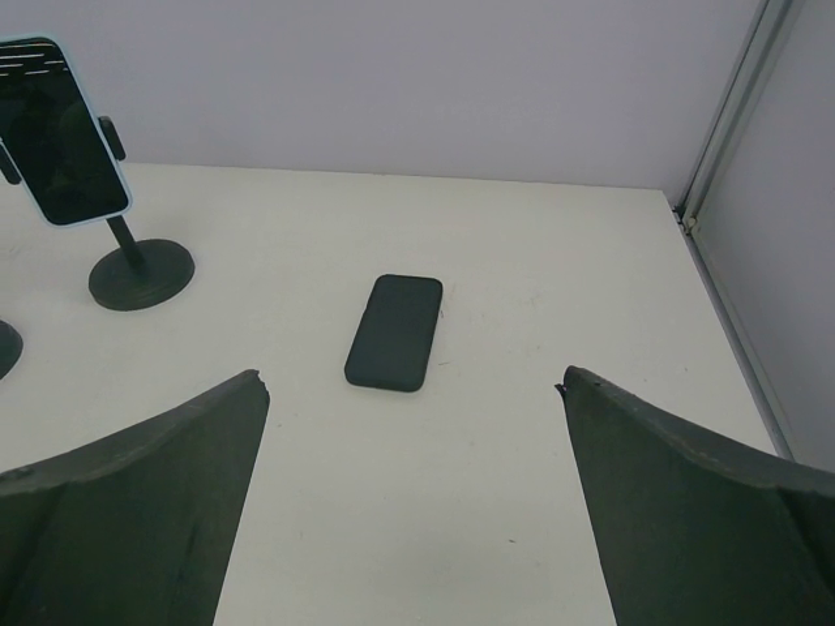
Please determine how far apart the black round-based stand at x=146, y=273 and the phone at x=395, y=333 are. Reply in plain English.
The distance of the black round-based stand at x=146, y=273 from the phone at x=395, y=333 is about 29.4 cm.

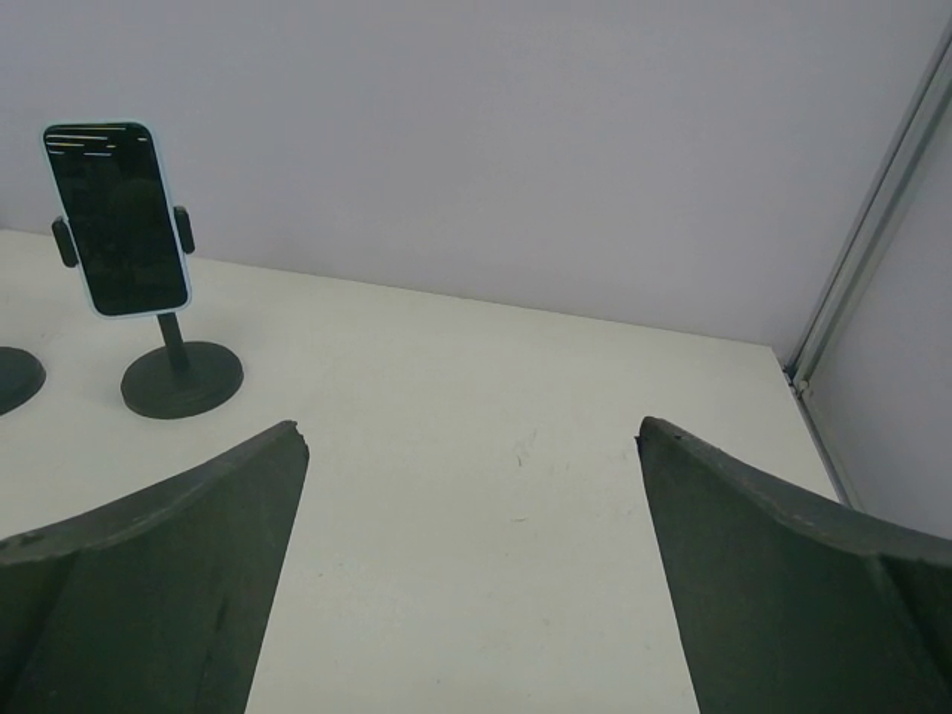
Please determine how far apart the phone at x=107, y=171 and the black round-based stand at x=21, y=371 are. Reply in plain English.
The distance of the phone at x=107, y=171 from the black round-based stand at x=21, y=371 is about 26.8 cm.

